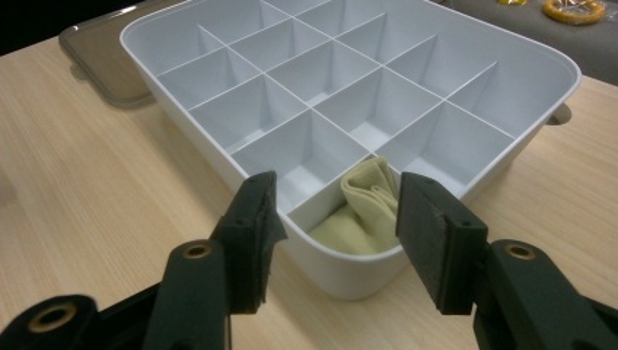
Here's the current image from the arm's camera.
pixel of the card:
Can't see any card
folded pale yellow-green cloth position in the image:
(365, 209)
